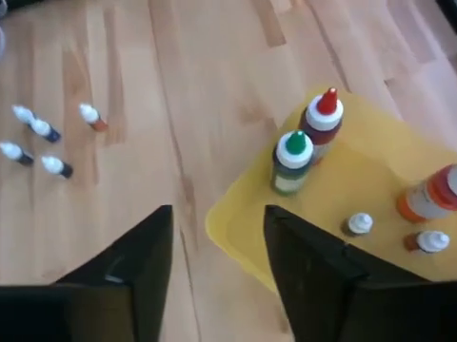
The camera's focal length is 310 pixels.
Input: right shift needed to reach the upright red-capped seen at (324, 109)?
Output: yes
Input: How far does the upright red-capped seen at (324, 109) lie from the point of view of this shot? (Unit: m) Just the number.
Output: 0.248
